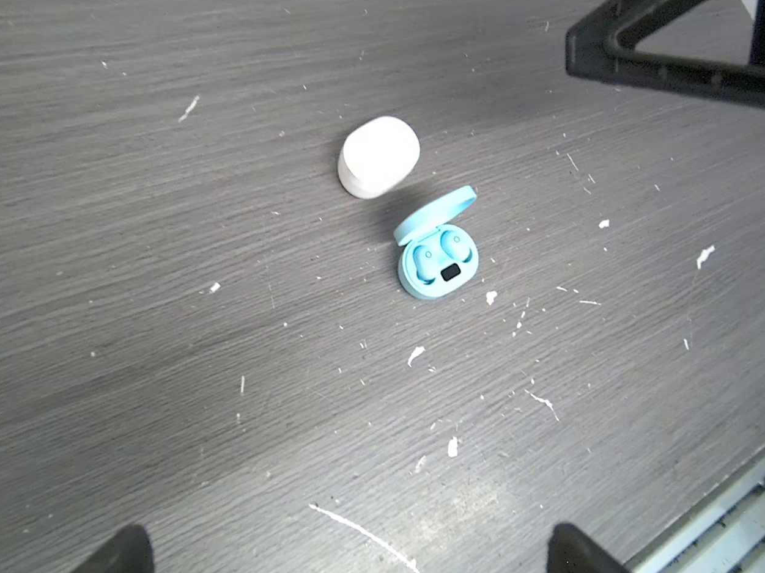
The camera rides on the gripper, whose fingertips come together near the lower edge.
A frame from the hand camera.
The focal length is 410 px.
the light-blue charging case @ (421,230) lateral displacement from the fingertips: 2.0 in to the right.
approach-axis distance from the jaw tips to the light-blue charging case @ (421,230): 7.6 in.
